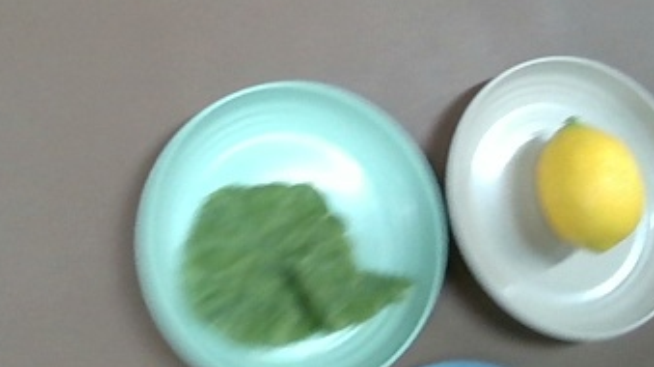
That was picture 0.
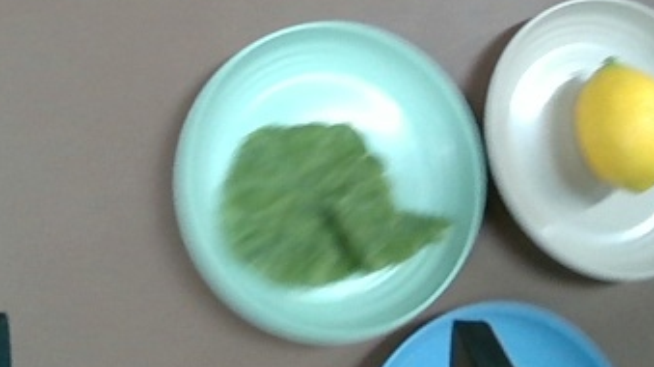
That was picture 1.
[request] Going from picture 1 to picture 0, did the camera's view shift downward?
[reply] No
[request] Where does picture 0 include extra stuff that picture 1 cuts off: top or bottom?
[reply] Top
